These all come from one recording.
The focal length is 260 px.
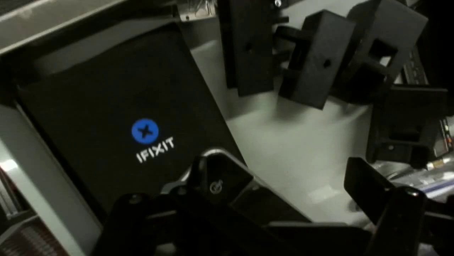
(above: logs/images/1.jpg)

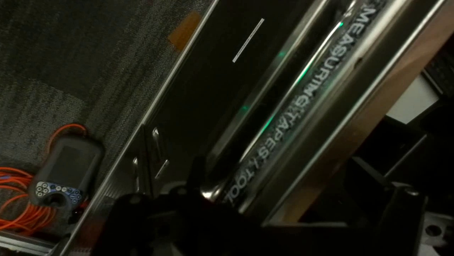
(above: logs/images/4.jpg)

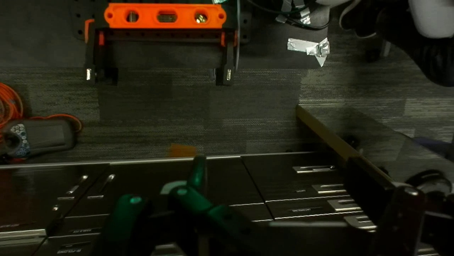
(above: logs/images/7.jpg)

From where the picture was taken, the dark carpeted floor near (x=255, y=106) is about 133.3cm away.
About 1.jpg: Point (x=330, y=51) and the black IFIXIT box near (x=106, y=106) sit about 18.2cm from each other.
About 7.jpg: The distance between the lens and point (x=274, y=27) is 48.0cm.
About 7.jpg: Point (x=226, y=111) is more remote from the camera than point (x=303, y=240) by 123.9cm.
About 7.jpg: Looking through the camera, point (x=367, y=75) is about 136.4cm away.
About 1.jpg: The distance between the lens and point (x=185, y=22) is 22.5cm.
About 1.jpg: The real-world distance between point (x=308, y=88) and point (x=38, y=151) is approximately 22.4cm.
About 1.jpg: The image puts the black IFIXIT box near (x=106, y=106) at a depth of 20.0cm.
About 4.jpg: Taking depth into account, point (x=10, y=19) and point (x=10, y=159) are 46.6cm apart.
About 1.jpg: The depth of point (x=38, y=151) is 20.7cm.
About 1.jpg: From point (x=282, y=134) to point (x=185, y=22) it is 13.9cm.
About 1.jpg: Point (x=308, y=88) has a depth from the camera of 21.7cm.
